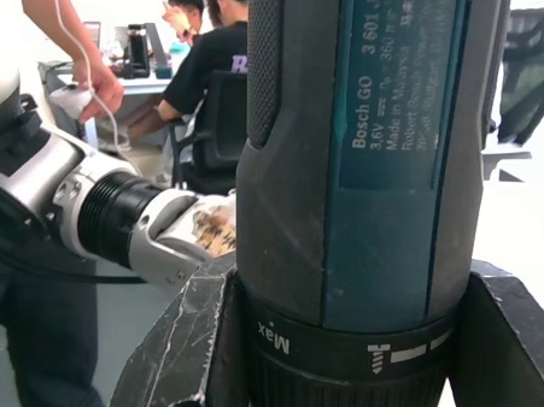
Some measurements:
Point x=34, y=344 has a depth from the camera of 0.876 m.
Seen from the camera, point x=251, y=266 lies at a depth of 0.073 m.
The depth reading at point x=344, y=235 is 0.063 m.
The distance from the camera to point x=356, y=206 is 0.062 m.
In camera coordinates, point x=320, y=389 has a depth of 0.072 m.
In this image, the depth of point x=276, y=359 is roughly 0.074 m.
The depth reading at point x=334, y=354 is 0.069 m.
